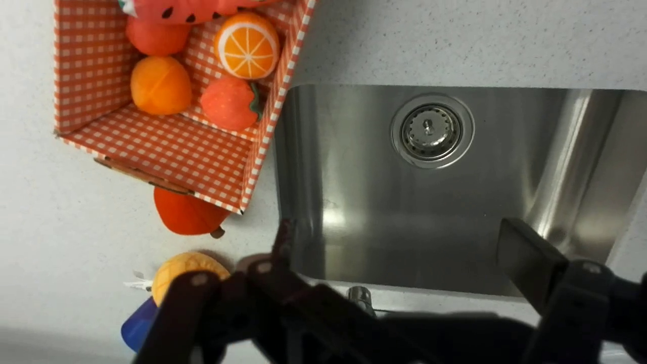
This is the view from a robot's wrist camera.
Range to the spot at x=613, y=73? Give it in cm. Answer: Roughly 32.3 cm.
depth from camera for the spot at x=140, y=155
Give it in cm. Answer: Depth: 33.7 cm.
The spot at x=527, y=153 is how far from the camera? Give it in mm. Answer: 496 mm.
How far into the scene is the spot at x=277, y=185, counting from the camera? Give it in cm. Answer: Close to 43.6 cm.
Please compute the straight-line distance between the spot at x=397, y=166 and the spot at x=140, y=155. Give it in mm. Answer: Approximately 336 mm.
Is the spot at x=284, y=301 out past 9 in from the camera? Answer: no
